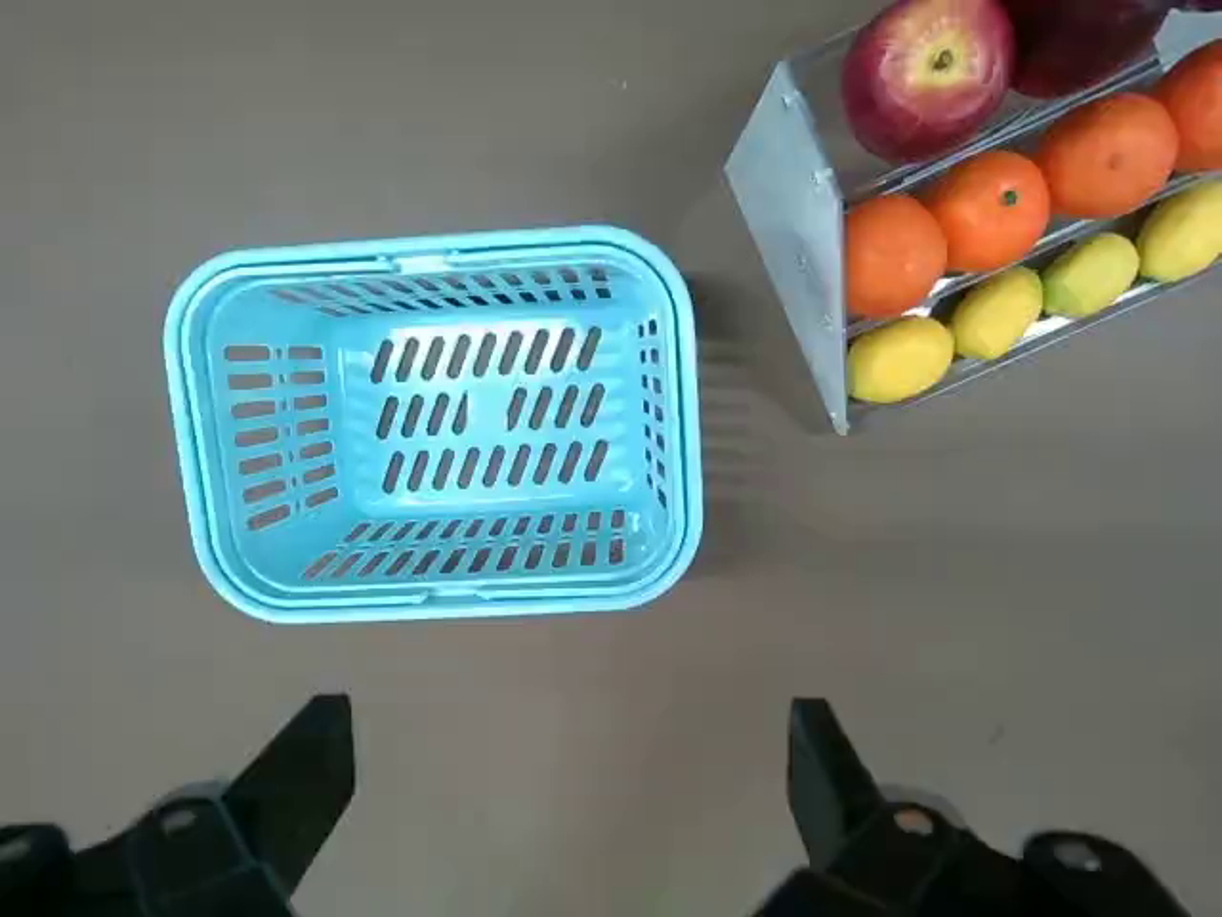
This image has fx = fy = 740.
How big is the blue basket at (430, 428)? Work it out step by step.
True size ≈ 31.9 cm
Edges: (178, 444), (695, 412)
Size in the image = √((695 - 178)² + (444 - 412)²) = 518 px
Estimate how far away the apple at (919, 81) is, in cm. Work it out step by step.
True size ≈ 7.6 cm
Edges: (842, 81), (1009, 81)
Size in the image = 1009 - 842 = 167 px
Distance = focal length · true size / size in the image = 740 · 7.6 / 167 = 33.7 cm
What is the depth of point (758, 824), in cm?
67.9
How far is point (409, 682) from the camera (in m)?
0.67
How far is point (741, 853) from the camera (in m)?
0.68
